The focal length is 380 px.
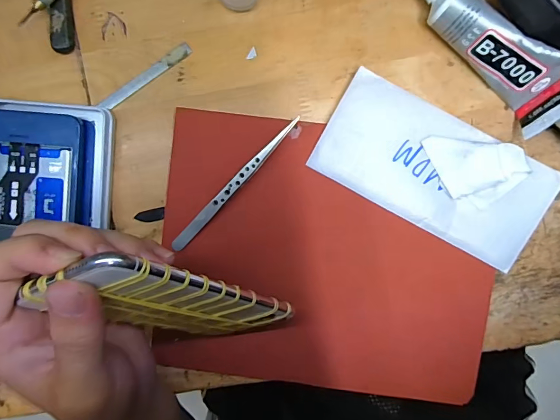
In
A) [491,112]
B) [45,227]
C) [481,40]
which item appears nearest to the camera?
[45,227]

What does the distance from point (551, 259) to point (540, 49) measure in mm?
153

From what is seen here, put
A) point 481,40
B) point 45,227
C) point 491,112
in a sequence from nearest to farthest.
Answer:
1. point 45,227
2. point 481,40
3. point 491,112

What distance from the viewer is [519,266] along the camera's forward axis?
11.85 inches

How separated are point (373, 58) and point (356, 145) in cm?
6.7

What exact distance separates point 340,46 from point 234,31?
7.9cm

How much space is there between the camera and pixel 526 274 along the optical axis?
0.989ft

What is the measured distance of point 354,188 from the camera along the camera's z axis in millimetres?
283

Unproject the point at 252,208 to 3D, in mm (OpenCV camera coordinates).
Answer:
(-21, -1, 284)

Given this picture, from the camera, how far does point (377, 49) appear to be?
0.28 metres

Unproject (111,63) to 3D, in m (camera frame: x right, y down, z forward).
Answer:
(-0.128, -0.111, 0.279)

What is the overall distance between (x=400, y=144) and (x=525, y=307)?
160 millimetres

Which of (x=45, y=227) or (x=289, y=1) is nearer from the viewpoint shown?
(x=45, y=227)

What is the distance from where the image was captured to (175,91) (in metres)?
0.28

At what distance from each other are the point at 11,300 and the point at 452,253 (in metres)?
0.28

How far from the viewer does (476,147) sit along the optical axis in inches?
10.77

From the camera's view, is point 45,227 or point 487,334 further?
point 487,334

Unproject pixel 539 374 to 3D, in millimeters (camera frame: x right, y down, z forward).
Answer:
(770, 491, 1183)

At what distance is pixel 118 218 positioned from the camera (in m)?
0.29

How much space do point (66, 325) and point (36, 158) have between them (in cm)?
17.8

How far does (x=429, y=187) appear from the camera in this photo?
284 millimetres

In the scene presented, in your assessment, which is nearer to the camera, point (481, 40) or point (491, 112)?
point (481, 40)

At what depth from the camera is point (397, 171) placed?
28.2 centimetres
